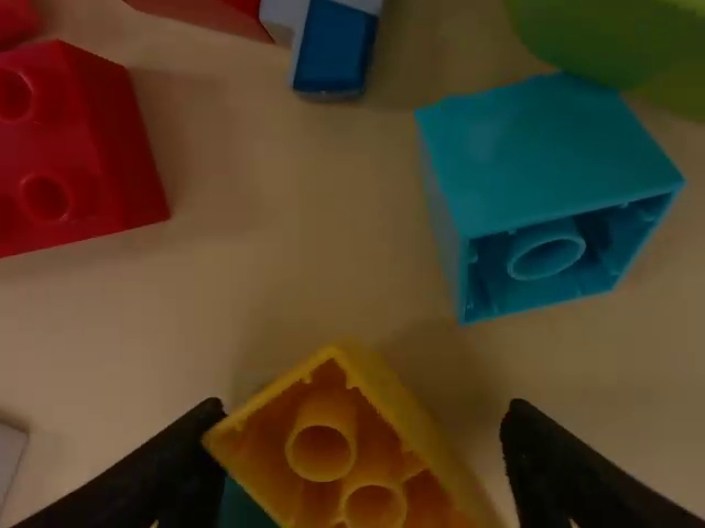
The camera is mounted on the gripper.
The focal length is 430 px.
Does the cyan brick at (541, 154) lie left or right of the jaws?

It's right for the cyan brick at (541, 154).

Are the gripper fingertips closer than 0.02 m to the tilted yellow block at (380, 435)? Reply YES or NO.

YES

